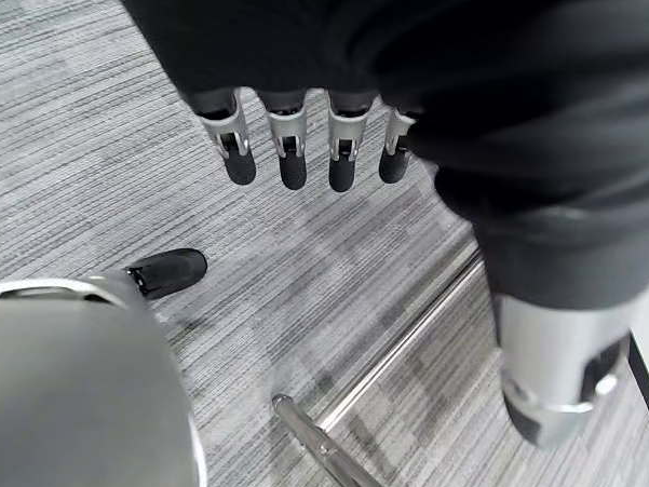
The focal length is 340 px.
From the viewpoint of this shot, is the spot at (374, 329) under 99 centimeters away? Yes.
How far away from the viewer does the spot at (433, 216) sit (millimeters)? 831 millimeters.
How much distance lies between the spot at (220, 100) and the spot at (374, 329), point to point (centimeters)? 66.2 centimeters.
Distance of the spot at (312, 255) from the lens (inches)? 26.5 inches.
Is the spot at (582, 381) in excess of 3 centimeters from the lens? Yes.
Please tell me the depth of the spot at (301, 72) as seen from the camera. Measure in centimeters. 7.6 centimeters.
